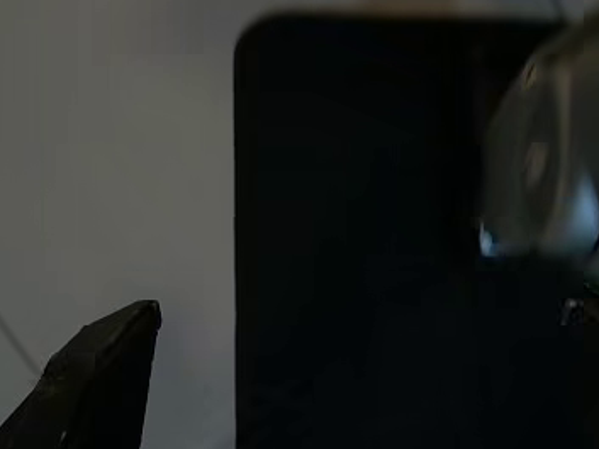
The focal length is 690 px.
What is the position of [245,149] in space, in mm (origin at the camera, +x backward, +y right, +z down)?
(-592, -47, -63)

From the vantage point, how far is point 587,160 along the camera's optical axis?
0.218m

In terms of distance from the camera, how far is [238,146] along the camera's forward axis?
0.591 meters

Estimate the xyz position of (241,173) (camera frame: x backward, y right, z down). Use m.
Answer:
(-0.595, -0.050, -0.043)

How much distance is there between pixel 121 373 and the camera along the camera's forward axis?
9.0cm

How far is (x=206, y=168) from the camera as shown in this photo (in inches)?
23.05

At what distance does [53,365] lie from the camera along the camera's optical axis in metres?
0.091

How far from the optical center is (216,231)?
0.595m

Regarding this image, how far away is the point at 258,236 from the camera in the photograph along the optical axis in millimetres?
603

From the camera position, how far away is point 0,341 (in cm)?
63.9

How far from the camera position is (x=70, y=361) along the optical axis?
8.7 centimetres

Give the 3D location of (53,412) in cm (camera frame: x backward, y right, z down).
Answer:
(-7.7, -2.8, 2.1)
